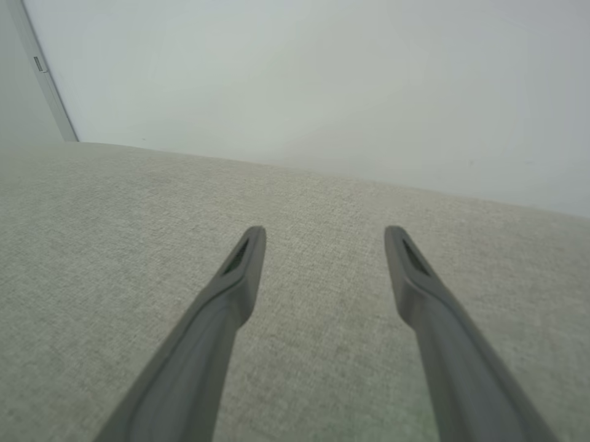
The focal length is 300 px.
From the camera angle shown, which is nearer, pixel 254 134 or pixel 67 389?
pixel 67 389

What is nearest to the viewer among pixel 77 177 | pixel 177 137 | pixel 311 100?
pixel 77 177

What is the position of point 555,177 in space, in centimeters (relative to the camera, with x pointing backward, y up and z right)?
(-35.8, 5.7, 34.2)

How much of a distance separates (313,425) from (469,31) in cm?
42.5

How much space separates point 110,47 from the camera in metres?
0.625

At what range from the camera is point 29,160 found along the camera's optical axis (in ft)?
1.300

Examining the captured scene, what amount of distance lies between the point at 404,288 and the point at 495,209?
0.198 m

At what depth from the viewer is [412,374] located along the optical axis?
0.370ft

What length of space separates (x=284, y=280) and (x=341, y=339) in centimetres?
4.7

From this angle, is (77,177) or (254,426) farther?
(77,177)

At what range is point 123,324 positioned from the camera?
0.475ft

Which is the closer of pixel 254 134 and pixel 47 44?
pixel 254 134

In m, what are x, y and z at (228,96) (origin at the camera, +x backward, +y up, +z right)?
(-0.542, 0.222, -0.116)

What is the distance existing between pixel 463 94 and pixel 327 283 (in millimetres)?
349

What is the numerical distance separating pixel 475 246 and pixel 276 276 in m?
0.128

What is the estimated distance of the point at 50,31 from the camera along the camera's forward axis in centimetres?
69.0

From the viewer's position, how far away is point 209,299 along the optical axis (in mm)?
83

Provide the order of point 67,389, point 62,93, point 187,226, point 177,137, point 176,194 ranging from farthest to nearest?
point 62,93
point 177,137
point 176,194
point 187,226
point 67,389

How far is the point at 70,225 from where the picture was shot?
23.0 centimetres

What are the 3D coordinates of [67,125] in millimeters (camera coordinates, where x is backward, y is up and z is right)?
(-824, 252, -598)

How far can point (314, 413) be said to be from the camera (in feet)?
0.342

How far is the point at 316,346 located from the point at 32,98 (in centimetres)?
94.7

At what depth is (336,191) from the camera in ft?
0.868
